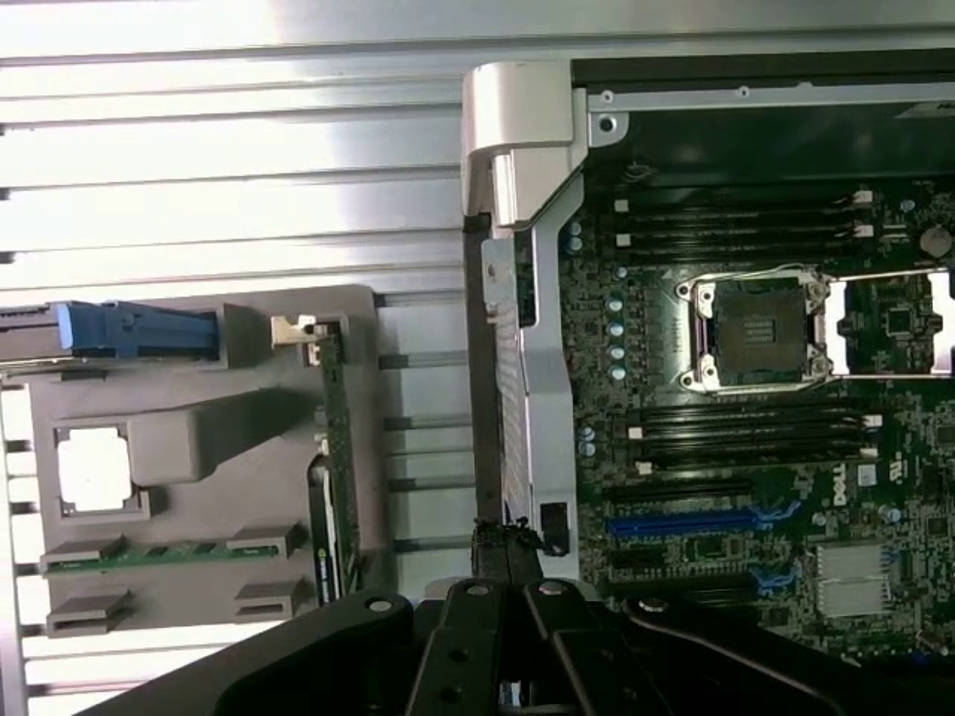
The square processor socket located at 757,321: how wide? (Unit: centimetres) 8.0
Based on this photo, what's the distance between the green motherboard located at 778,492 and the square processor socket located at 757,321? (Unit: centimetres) 10.9
